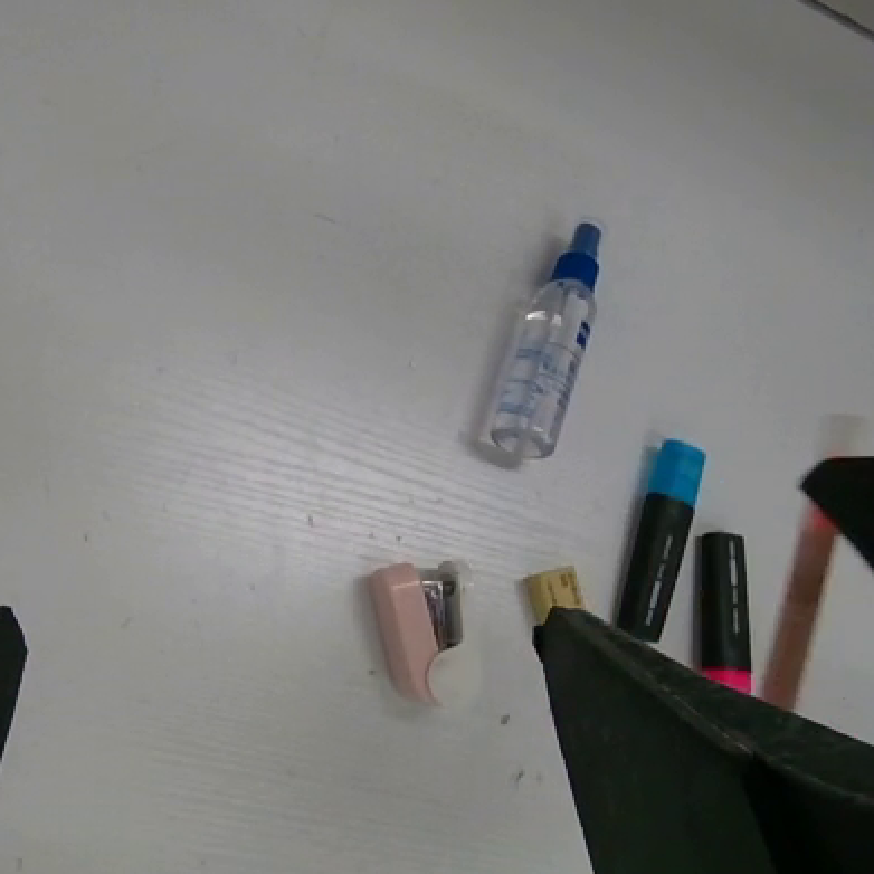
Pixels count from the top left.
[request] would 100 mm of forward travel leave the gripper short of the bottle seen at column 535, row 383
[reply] Yes.
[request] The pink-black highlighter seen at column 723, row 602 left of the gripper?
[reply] No.
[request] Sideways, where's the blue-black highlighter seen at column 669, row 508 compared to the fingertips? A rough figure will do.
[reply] 19 cm right.
